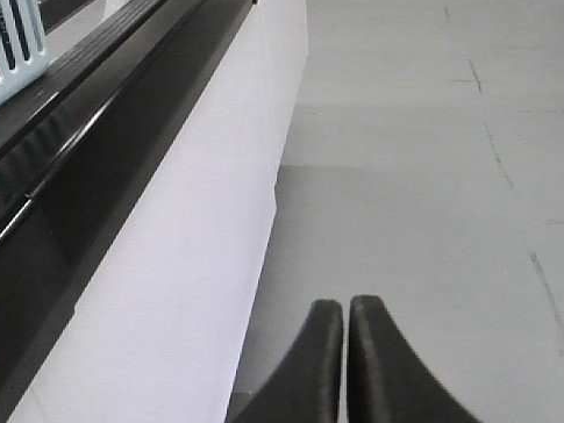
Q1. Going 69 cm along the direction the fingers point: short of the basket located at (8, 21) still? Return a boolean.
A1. False

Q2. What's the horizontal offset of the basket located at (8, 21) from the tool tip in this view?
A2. Just about 21 cm to the left.

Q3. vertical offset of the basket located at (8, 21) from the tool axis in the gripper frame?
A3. It's 4 cm up in the gripper's frame.

